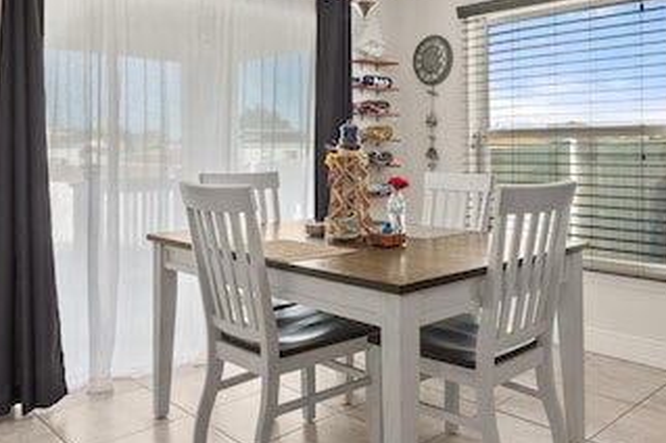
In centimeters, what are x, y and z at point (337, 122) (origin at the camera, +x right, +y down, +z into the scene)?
(4, -62, 390)

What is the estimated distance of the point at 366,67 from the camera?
4.22 meters

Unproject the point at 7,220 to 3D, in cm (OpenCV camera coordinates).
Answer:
(-130, -2, 280)

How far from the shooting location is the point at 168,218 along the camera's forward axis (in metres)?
3.42

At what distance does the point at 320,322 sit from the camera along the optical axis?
2416 millimetres

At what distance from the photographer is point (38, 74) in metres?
2.81

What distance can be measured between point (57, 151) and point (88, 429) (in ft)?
3.94

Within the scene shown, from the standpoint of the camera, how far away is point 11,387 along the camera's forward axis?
290 centimetres

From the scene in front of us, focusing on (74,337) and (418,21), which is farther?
(418,21)

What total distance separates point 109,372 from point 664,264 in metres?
2.76

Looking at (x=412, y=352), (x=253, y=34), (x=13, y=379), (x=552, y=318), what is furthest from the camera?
(x=253, y=34)

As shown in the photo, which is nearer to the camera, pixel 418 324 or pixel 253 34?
pixel 418 324

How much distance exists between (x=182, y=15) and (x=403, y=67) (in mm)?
1573

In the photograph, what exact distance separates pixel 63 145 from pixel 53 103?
19 cm

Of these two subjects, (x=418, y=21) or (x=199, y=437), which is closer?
(x=199, y=437)

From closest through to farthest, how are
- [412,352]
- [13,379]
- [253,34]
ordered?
[412,352] → [13,379] → [253,34]

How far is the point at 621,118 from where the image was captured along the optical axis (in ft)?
10.5

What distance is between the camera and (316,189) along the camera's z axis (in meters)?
3.92

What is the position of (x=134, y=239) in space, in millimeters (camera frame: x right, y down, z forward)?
(-953, 73, 3323)

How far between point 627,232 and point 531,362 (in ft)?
4.96

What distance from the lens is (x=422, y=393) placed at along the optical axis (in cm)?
306

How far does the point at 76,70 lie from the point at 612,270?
285cm

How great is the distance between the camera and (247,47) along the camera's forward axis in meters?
3.60
